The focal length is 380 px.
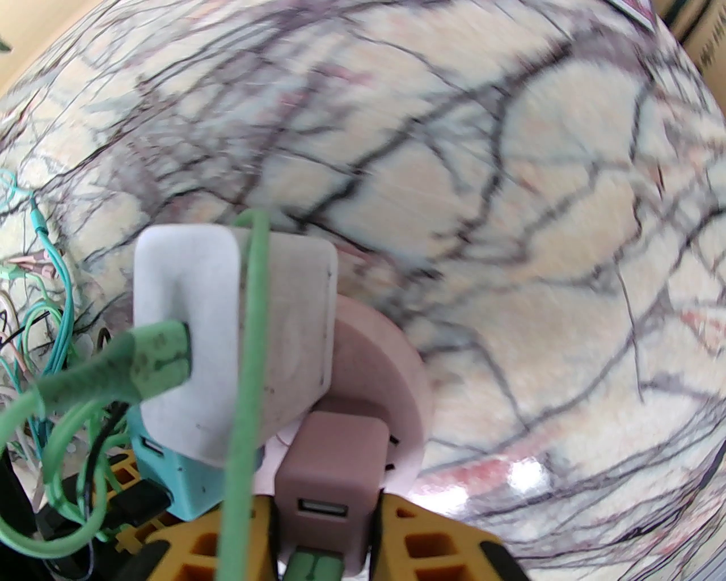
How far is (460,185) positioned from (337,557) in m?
0.159

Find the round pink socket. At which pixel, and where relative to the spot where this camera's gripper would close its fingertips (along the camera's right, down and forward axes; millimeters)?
(391, 368), offset (18, -25, 29)

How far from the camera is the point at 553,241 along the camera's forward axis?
6.13 inches

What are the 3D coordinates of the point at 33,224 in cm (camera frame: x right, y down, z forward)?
(-22.3, -5.3, 21.7)

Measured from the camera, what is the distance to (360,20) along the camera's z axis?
18.4cm

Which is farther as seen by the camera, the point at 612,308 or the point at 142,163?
the point at 142,163

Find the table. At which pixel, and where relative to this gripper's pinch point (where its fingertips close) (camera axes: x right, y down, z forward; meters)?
[510, 199], offset (0.085, -0.094, 0.071)

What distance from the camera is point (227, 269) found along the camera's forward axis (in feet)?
0.252

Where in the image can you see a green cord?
(244, 368)

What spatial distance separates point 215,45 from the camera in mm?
204

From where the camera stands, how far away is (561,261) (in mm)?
154

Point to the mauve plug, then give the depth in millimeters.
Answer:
(334, 454), 87 millimeters

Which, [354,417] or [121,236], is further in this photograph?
[121,236]

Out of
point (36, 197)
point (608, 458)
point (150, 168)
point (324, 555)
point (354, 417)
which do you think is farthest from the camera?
point (36, 197)

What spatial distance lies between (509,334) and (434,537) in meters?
0.116

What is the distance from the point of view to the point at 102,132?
0.221 m

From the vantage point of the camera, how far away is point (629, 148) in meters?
0.146

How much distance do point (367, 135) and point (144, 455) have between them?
0.171 meters

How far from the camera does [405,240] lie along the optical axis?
171 millimetres

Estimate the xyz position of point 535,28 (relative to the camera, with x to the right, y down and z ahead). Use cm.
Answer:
(12.9, -16.4, 16.0)

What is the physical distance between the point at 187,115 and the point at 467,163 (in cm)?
16.5

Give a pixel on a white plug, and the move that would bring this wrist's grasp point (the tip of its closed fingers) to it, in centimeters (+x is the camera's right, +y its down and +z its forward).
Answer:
[226,329], offset (-2.3, -4.1, -1.2)
